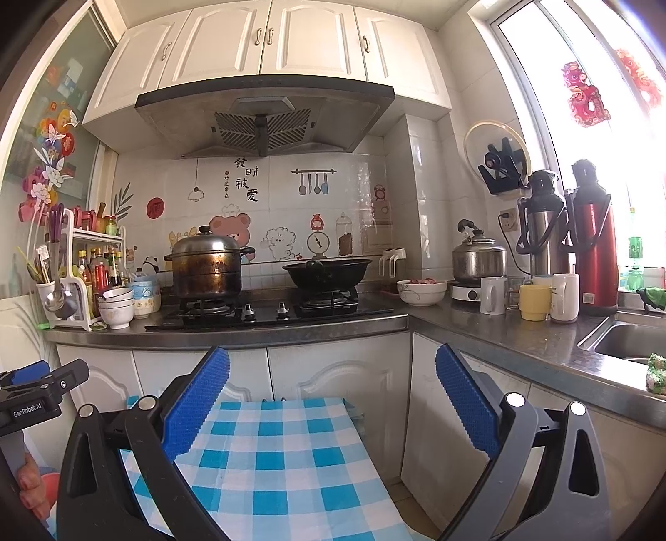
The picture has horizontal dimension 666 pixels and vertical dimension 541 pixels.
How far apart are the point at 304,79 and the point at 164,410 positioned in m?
0.87

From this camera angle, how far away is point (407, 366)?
0.72 meters

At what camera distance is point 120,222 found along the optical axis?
93.7 cm

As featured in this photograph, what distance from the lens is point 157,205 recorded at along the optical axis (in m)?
0.99

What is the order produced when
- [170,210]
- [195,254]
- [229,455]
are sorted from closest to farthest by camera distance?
[229,455] → [195,254] → [170,210]

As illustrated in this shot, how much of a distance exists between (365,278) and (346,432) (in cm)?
78.5

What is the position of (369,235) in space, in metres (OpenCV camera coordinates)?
(0.169, -0.196, 1.233)

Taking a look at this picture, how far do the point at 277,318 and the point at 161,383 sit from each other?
1.336 feet

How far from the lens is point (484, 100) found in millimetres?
804

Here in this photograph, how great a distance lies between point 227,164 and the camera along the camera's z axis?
3.475 ft

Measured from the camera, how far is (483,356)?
408 mm

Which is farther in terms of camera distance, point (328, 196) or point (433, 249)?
point (328, 196)

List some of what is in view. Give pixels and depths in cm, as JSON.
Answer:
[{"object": "white bowl", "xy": [421, 291], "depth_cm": 75.6}]

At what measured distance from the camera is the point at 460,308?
0.69m

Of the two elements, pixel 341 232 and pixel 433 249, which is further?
pixel 341 232

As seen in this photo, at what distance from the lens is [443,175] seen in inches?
40.26

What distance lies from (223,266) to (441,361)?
0.78 meters

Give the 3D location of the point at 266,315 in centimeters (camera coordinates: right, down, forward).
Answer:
(-20.6, 11.8, 74.5)
